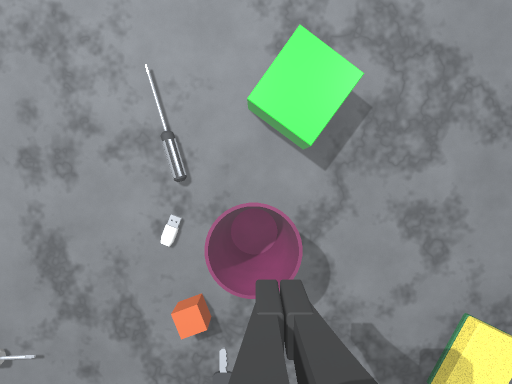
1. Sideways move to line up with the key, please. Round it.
left: 5 cm
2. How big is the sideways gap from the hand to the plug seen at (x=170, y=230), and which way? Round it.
left: 10 cm
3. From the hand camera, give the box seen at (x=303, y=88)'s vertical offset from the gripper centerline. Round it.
up: 13 cm
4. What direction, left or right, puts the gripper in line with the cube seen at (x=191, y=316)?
left
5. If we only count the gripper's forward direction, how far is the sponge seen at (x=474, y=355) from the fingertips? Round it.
approx. 17 cm
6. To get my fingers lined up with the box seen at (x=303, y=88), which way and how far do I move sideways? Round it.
right: 3 cm
